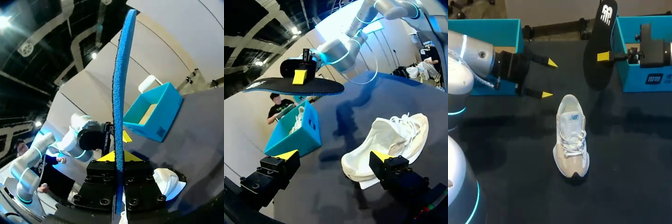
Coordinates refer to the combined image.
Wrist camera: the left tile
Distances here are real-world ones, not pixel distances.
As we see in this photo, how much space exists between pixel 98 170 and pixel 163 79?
2.205 metres

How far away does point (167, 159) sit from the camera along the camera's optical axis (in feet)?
1.073

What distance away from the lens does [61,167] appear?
5.591 feet

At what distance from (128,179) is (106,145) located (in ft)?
0.850

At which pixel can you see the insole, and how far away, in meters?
(121,92), 0.068 meters

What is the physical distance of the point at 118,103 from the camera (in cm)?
7.0

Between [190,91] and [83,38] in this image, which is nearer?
[190,91]

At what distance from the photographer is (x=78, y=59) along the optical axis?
15.653 ft

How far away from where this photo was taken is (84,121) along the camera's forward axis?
391 millimetres

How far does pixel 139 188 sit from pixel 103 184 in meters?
0.027

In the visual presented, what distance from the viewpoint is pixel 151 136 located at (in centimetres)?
45.2

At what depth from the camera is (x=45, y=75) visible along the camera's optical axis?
3.946 metres

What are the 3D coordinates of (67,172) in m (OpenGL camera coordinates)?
(-1.037, -1.323, -1.723)

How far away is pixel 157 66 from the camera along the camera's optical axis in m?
1.741

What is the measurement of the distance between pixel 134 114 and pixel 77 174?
6.422 ft

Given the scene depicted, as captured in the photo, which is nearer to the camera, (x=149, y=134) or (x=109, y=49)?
(x=149, y=134)

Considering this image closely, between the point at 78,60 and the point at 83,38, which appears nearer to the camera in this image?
the point at 83,38

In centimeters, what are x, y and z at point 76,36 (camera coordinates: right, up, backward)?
(-174.6, 351.2, -334.2)
